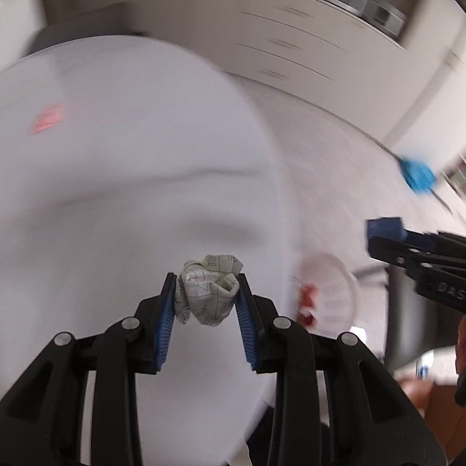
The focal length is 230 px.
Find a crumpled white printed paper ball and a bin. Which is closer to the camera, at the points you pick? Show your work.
Crumpled white printed paper ball: pixel (207, 296), depth ≈ 10.7 cm
Bin: pixel (333, 294), depth ≈ 51.8 cm
Depths: 10.7 < 51.8
Answer: crumpled white printed paper ball
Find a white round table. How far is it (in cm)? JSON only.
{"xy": [99, 209], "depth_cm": 24.1}
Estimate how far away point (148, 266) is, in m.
0.223
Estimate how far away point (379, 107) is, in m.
1.224
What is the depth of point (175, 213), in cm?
24.8
